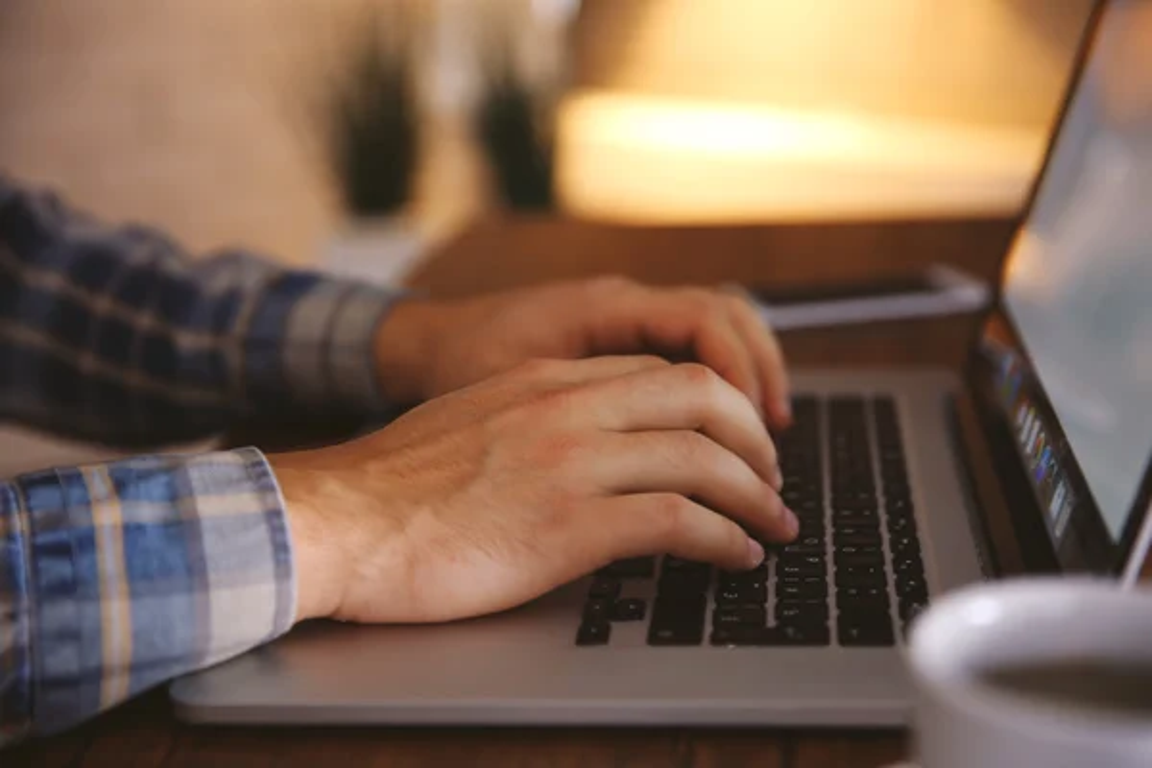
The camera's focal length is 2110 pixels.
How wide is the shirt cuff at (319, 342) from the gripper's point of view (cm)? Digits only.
5.6

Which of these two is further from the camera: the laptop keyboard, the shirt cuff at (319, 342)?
shirt cuff

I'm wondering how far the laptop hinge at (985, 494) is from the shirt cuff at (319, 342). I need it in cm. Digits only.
30.0

